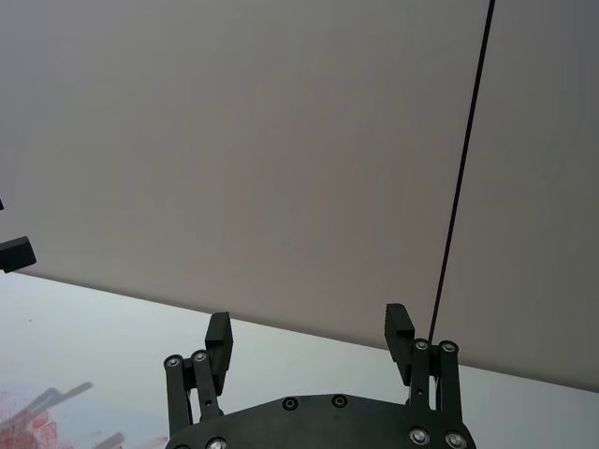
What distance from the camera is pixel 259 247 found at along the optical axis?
45.7 cm

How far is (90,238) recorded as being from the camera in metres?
0.559

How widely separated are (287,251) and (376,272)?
4.24 inches

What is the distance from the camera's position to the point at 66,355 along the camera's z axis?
418 mm

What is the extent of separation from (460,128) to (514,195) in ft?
0.263

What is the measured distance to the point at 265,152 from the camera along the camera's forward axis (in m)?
0.411

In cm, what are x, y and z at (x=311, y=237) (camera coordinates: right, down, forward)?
(1.4, 1.4, 42.8)

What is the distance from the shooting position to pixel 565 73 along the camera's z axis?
0.296 meters

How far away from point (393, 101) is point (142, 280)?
425 mm

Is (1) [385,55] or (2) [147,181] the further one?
(2) [147,181]

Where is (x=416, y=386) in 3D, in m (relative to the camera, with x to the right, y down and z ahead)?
(0.040, 0.055, 0.123)

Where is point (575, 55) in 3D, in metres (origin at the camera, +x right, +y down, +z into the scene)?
(0.219, -0.134, 0.290)

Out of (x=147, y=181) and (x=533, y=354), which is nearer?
(x=533, y=354)

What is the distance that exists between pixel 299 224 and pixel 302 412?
33.2 centimetres

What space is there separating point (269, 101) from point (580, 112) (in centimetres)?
28.1

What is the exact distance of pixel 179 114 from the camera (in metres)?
0.432

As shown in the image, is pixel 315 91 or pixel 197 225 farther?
pixel 197 225

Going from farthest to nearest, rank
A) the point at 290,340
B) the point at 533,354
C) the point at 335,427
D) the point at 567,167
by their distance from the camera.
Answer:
the point at 290,340 > the point at 533,354 > the point at 567,167 > the point at 335,427

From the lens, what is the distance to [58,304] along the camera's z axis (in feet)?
1.645

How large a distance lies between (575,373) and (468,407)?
119 mm

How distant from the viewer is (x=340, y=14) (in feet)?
1.112

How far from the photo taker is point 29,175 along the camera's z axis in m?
0.559

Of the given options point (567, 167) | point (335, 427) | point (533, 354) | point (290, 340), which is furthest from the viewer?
point (290, 340)
